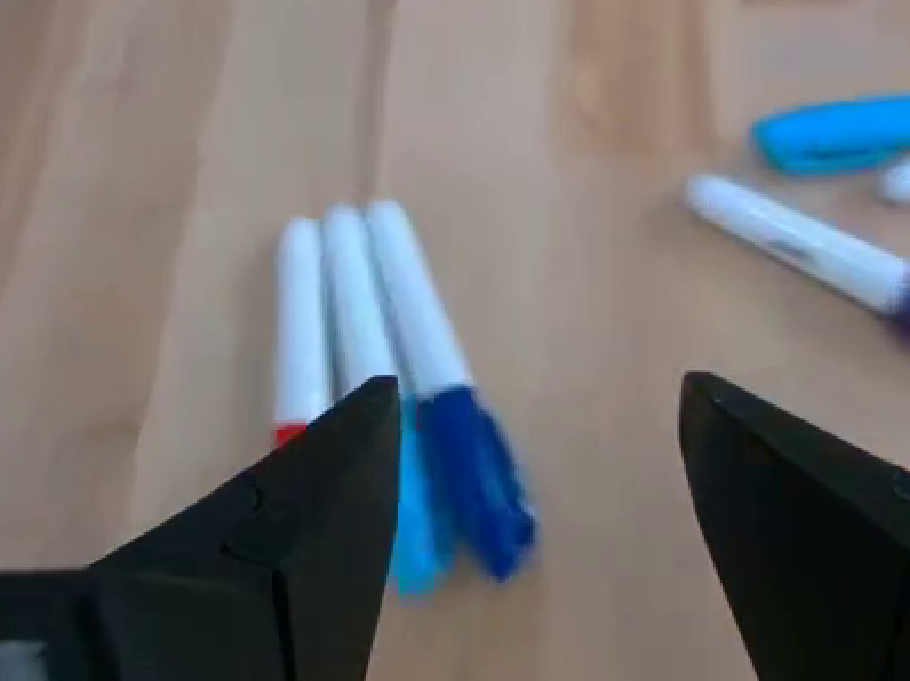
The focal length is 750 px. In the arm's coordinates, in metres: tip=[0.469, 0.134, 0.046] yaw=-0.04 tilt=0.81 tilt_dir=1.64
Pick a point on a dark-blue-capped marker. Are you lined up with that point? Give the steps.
Dark-blue-capped marker: at (472, 462)
Where the gripper would land if lowered straight down: (561, 483)
Offset right in the picture ≈ -0.017 m
Offset up in the picture ≈ 0.002 m
Picture right, in the arm's axes = (cos(yaw), sin(yaw)) = (cos(-0.04), sin(-0.04)) = (0.999, -0.040)
Picture up, in the arm's axes = (-sin(yaw), cos(yaw)) = (0.040, 0.999)
Move = offset right × picture right + offset up × picture up = -0.017 × (0.999, -0.040) + 0.002 × (0.040, 0.999) = (-0.017, 0.003) m
Goal = tip + move = (0.469, 0.134) + (-0.017, 0.003) = (0.452, 0.137) m
Distance to move = √((-0.017)² + 0.003²) = 0.017 m
Lined up (within 0.02 m)? 0.017 < 0.02, so yes
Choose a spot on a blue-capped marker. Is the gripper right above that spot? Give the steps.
Blue-capped marker: at (837, 135)
Where the gripper would land if lowered straight down: (561, 483)
Offset right in the picture ≈ 0.069 m
Offset up in the picture ≈ 0.077 m
Picture right, in the arm's axes = (cos(yaw), sin(yaw)) = (cos(-0.04), sin(-0.04)) = (0.999, -0.040)
Picture up, in the arm's axes = (-sin(yaw), cos(yaw)) = (0.040, 0.999)
Move = offset right × picture right + offset up × picture up = 0.069 × (0.999, -0.040) + 0.077 × (0.040, 0.999) = (0.072, 0.074) m
Goal = tip + move = (0.469, 0.134) + (0.072, 0.074) = (0.541, 0.208) m
Distance to move = √(0.072² + 0.074²) = 0.103 m
Lined up (within 0.02 m)? 0.103 ≥ 0.02, so no
